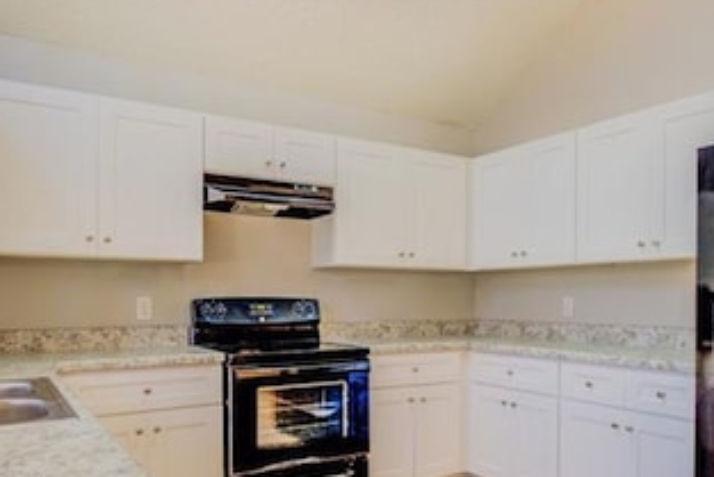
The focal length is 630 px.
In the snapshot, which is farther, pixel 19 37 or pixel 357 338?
pixel 357 338

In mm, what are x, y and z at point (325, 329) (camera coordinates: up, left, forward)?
(-614, 199, 4064)

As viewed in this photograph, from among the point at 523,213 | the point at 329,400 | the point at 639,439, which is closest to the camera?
the point at 639,439

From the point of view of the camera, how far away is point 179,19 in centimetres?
347

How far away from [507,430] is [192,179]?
2197mm

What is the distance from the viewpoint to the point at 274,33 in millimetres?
3666

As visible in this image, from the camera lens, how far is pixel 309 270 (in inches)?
159

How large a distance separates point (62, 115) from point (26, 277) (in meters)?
0.84

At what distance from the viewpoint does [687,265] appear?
10.6 feet

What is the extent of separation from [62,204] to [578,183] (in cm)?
265

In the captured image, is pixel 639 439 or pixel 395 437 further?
pixel 395 437

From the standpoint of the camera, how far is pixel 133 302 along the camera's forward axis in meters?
3.50

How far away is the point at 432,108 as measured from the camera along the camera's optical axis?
14.8 feet

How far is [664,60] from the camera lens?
11.6ft

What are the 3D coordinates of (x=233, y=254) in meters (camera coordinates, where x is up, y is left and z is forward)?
(-0.12, 0.72, 3.77)

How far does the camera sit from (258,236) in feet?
12.7

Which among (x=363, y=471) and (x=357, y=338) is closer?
(x=363, y=471)

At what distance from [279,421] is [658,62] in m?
2.86

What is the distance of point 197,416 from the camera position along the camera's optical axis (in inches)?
117

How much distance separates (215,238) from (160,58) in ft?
3.35

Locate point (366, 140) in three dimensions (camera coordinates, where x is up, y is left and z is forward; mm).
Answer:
(598, -71, 4078)

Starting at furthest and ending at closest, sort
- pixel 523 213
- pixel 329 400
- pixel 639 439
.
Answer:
1. pixel 523 213
2. pixel 329 400
3. pixel 639 439

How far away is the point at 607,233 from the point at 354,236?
1456 millimetres
